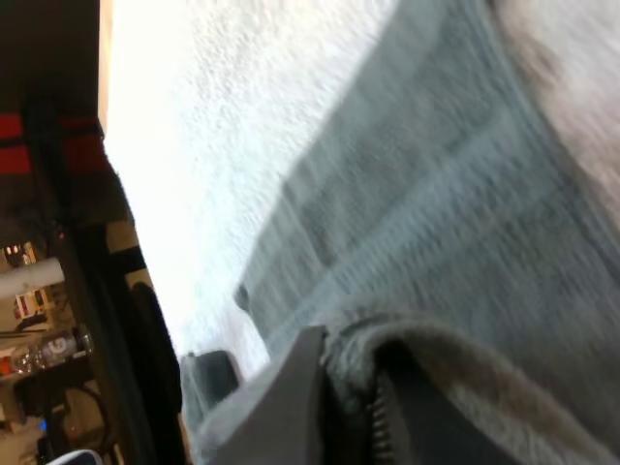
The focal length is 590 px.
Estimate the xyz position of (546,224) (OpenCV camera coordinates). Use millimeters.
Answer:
(58, -4, 149)

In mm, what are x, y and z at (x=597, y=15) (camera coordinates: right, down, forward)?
(59, -48, 125)

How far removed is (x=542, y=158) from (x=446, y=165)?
3.3 centimetres

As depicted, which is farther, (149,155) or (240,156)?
(149,155)

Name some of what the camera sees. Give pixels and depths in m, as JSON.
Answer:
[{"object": "cloth", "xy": [455, 214], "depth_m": 0.172}, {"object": "mat", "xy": [224, 116], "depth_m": 0.326}]

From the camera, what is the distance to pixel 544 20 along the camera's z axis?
0.448 ft

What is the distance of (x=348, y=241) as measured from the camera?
9.15 inches

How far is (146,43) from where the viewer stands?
16.32 inches

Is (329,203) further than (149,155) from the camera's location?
No

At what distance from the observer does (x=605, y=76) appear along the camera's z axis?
0.417ft

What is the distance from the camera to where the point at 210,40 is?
31.3cm

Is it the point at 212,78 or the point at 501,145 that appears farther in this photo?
the point at 212,78

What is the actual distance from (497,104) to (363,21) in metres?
0.07

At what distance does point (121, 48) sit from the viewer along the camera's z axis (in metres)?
0.48

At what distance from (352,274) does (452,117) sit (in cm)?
8.6

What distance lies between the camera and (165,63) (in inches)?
15.36

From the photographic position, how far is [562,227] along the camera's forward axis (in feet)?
0.48

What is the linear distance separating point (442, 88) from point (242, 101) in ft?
0.50
